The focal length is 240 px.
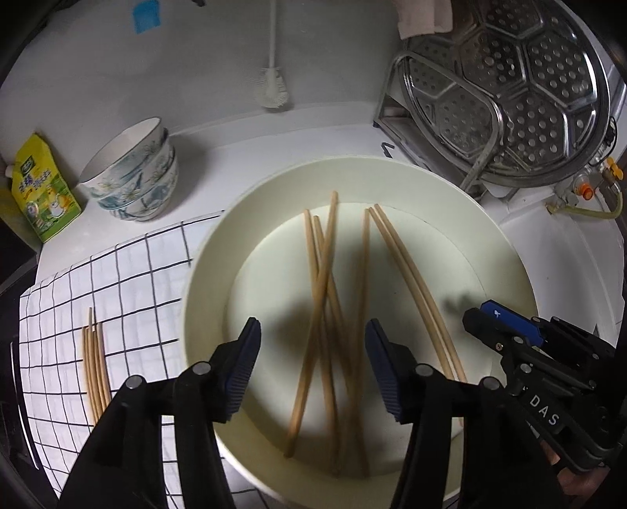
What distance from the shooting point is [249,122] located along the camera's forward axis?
310 mm

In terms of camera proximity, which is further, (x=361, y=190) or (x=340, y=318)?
(x=361, y=190)

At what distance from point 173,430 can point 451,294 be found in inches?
11.76

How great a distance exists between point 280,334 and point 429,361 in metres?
0.131

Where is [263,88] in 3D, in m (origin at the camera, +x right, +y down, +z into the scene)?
(-0.069, -0.242, 0.264)

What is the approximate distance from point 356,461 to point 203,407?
0.154m

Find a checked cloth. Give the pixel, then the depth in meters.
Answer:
(137, 274), 0.211 meters

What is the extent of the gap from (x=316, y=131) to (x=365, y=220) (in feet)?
0.704

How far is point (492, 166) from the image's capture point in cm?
21.6

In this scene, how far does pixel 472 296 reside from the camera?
0.691 feet

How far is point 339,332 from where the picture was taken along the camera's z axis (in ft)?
0.610

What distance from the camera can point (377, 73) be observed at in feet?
0.975

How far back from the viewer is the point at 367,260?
219mm

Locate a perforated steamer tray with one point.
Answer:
(510, 86)

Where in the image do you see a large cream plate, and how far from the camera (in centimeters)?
[212, 251], 15.7 centimeters

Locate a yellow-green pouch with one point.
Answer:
[43, 196]

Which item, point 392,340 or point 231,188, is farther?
point 231,188

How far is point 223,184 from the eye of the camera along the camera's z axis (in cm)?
28.6

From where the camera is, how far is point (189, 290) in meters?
0.135

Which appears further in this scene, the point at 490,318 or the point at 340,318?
the point at 340,318

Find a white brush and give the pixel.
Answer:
(272, 86)

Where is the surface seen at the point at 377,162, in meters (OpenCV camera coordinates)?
(0.061, -0.095, 0.209)
